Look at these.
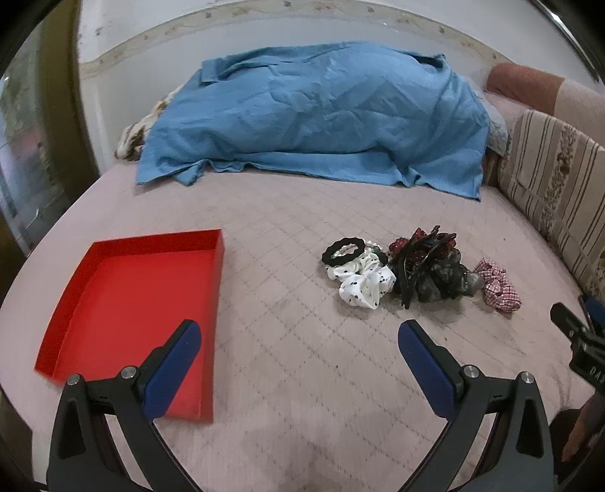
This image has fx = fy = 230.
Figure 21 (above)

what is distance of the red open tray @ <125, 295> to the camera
24 cm
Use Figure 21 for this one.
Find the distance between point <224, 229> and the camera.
35 cm
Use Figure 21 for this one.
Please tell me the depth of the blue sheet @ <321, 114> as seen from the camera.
46 cm
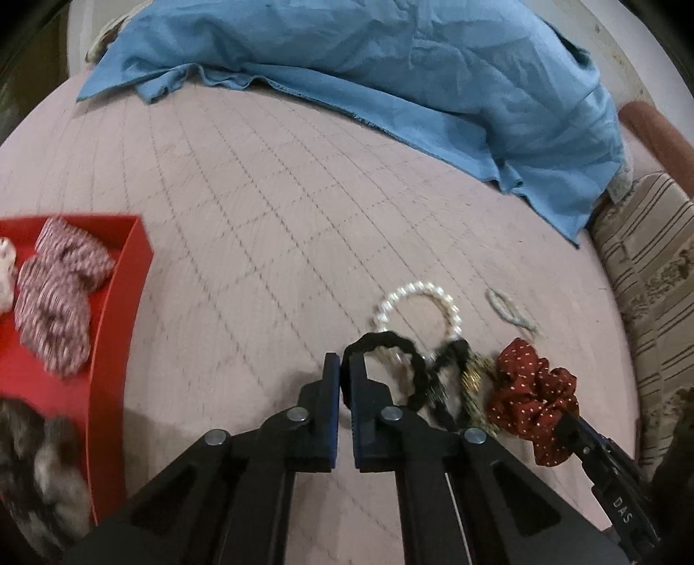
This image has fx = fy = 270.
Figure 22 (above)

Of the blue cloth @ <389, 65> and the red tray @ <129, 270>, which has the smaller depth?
the red tray
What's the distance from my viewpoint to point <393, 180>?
24 cm
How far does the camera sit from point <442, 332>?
18 cm
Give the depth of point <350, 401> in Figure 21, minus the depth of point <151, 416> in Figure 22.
7 cm
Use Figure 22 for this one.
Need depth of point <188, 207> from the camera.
16 cm
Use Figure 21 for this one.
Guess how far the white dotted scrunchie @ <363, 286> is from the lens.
24 cm
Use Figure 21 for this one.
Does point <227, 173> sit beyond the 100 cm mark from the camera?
no
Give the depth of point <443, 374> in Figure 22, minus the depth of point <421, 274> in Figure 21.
-8 cm
